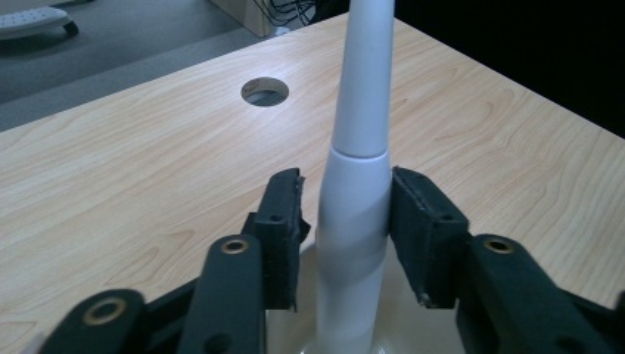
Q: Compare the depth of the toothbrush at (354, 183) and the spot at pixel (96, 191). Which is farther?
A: spot at pixel (96, 191)
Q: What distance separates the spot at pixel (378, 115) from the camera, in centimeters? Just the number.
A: 8.3
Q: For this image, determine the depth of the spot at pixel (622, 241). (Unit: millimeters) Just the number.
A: 243
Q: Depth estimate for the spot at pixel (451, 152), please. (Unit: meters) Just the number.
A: 0.294
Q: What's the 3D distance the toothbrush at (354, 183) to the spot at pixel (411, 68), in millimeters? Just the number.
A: 341
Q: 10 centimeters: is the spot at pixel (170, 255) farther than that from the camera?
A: yes
